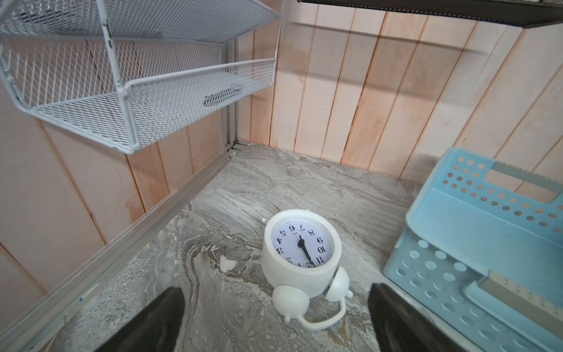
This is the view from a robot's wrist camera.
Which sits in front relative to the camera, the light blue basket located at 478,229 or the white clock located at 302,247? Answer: white clock
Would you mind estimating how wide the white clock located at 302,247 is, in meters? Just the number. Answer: 0.078
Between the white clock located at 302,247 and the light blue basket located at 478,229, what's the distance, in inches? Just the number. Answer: 12.7
